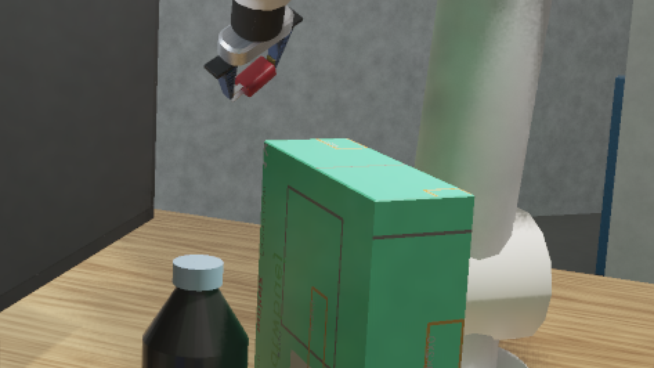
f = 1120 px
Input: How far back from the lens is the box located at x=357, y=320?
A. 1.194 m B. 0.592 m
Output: B
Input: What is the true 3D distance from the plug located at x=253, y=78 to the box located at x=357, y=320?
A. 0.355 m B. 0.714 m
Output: B
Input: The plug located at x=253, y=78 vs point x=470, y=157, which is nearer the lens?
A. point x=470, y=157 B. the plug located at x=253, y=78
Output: A
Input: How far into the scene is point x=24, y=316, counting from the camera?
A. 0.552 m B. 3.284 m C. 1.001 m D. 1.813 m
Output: C
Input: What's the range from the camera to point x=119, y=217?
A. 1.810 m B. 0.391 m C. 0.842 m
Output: C
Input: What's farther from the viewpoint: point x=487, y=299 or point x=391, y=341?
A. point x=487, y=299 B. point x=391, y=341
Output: A
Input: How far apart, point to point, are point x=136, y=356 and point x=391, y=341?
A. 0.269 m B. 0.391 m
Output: B
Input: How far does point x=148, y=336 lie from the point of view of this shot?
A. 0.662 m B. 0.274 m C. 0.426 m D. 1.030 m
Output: A
